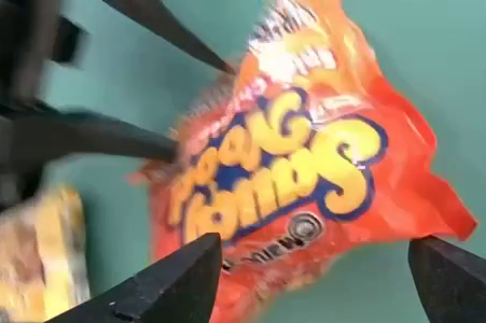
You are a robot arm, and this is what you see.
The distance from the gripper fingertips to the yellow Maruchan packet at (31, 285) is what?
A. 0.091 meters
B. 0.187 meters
B
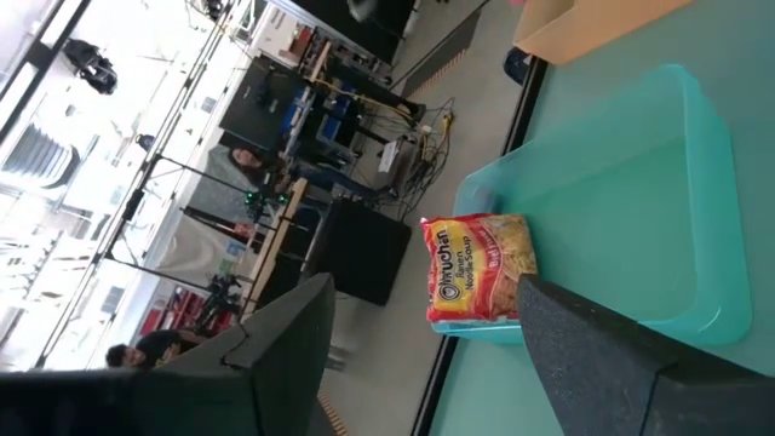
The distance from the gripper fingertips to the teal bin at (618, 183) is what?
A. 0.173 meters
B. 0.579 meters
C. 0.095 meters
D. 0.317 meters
D
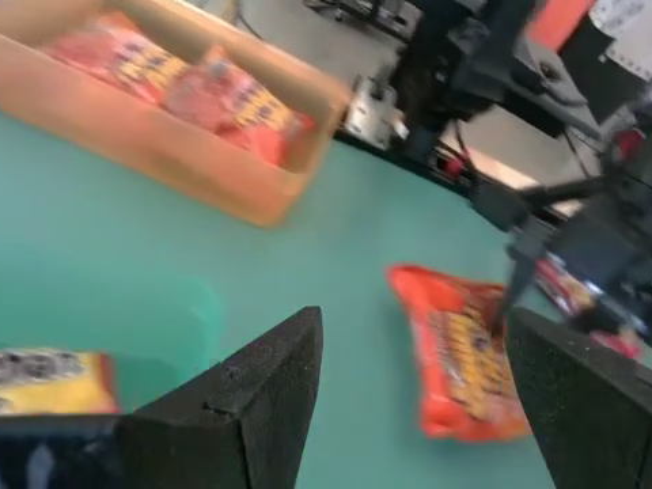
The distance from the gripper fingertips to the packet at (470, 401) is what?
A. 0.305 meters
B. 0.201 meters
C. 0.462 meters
B
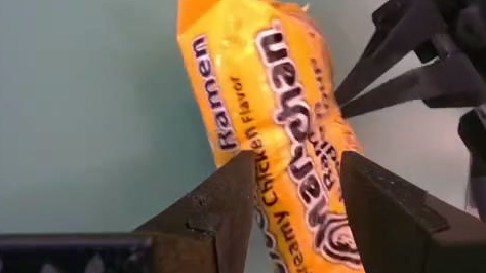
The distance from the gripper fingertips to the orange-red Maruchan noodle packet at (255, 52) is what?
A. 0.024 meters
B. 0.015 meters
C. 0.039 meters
C
